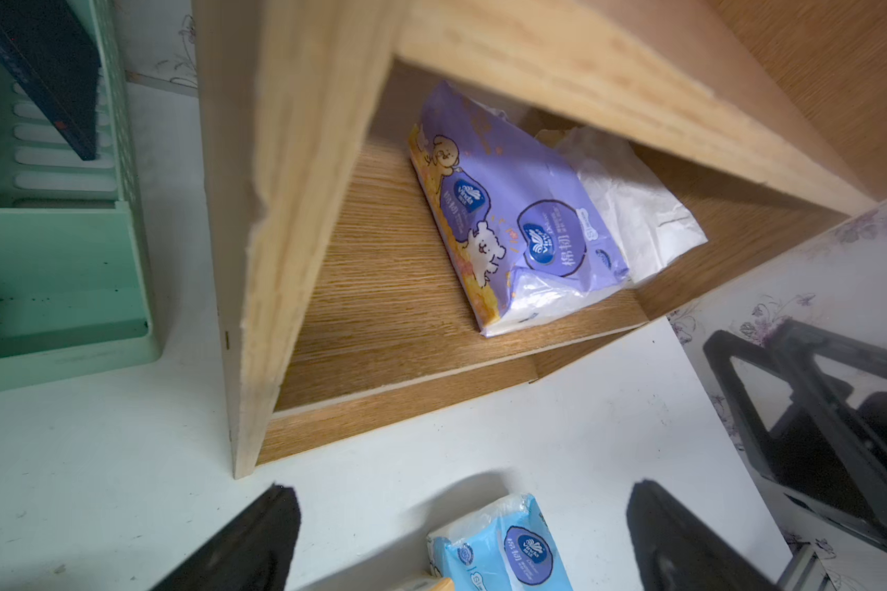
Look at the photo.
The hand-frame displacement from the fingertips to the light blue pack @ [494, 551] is two centimetres right, twenty-one centimetres down and eleven centimetres forward.
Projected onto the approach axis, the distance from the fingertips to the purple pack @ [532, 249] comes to twelve centimetres.
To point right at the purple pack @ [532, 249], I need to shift four centimetres right and two centimetres up.
